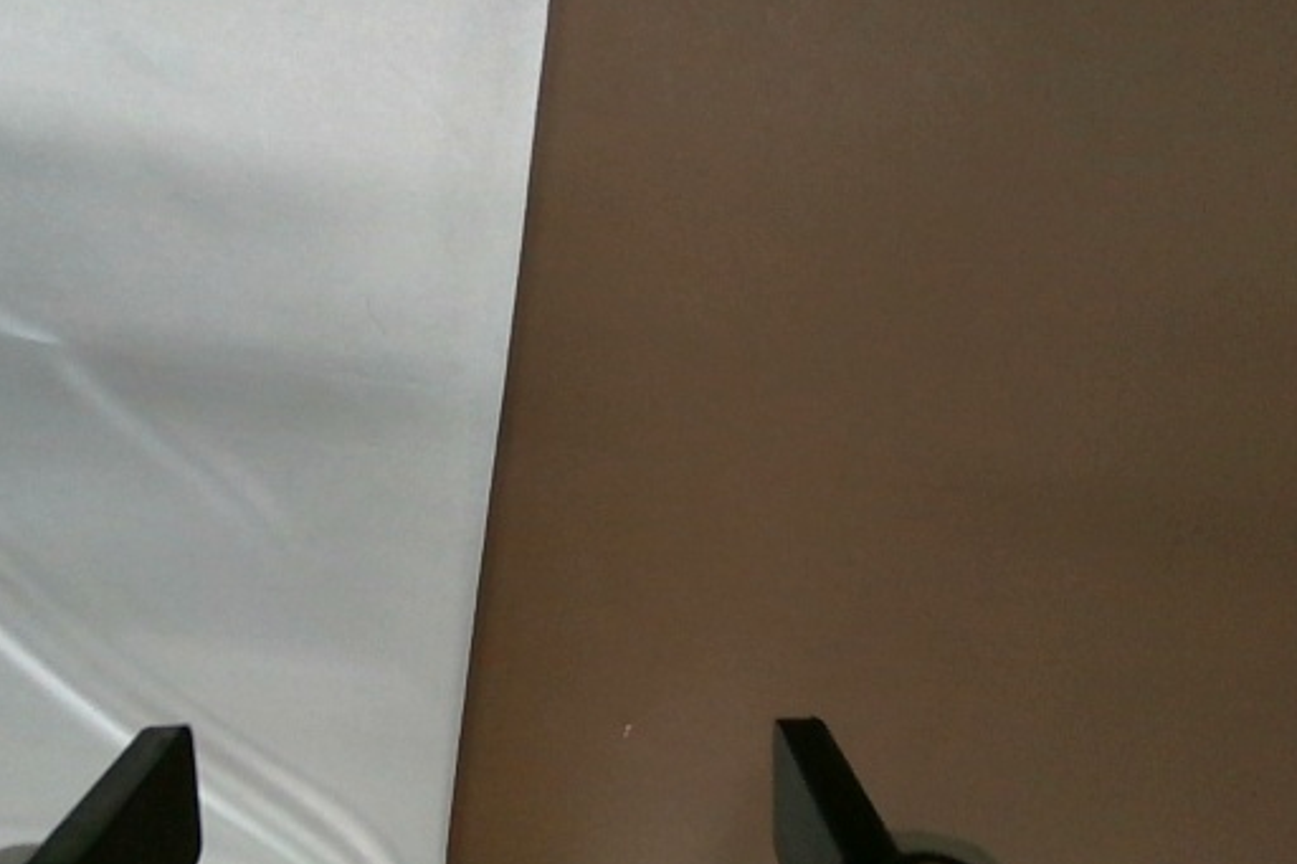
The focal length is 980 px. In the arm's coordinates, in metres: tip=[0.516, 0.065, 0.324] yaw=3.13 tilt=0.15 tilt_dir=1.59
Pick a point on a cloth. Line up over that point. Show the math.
Cloth: at (138, 72)
Where the gripper would land: (519, 323)
Error right in the image ≈ -0.170 m
Error up in the image ≈ 0.121 m
Image right, in the arm's axes = (cos(yaw), sin(yaw)) = (cos(3.13), sin(3.13)) = (-1.000, 0.012)
Image up, in the arm's axes = (-sin(yaw), cos(yaw)) = (-0.012, -1.000)
Move = error right · image right + error up · image up = -0.170 · (-1.000, 0.012) + 0.121 · (-0.012, -1.000) = (0.169, -0.123) m
New position = tip + move = (0.516, 0.065) + (0.169, -0.123) = (0.685, -0.058) m
Distance to move = √(0.169² + (-0.123)²) = 0.209 m
Lined up already (within 0.02 m)? 0.209 ≥ 0.02, so no
